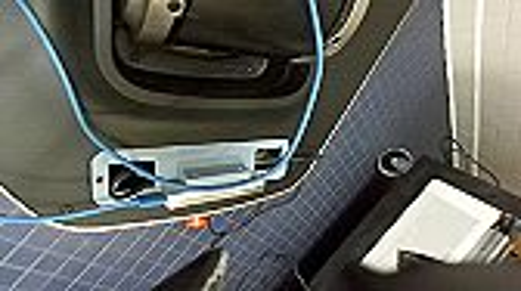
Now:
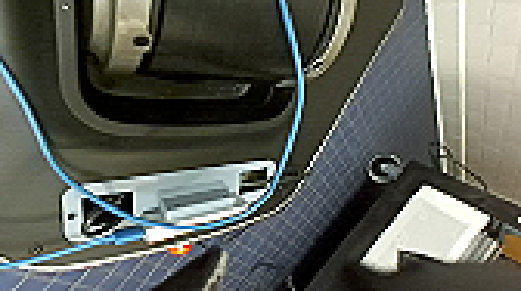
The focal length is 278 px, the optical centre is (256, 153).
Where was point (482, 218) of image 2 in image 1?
[492, 211]
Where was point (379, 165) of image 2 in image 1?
[390, 159]
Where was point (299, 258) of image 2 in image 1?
[306, 249]
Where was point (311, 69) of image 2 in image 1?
[330, 44]
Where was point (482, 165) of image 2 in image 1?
[495, 162]
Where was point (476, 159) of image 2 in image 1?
[488, 156]
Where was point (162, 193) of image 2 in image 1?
[182, 165]
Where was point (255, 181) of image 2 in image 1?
[269, 159]
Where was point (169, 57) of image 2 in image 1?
[198, 24]
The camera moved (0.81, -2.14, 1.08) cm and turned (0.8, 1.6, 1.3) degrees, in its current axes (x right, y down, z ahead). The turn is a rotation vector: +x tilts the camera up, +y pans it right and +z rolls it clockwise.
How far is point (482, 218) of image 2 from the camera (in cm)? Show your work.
Same point in image 1: (492, 211)
Lens distortion: small
With the camera's turn undone = (492, 211) rotated by (-0.8, -1.6, -1.3) degrees = (481, 209)
Shift in y = 209 - 218 = -9 px, too small to triangulate
Depth by eye ~ 86.6 cm
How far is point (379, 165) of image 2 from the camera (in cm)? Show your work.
Same point in image 1: (390, 159)
Lens distortion: small
With the camera's turn undone = (390, 159) rotated by (-0.8, -1.6, -1.3) degrees = (381, 160)
Shift in y = 160 - 165 = -5 px, too small to triangulate
Depth by eye ~ 115.9 cm
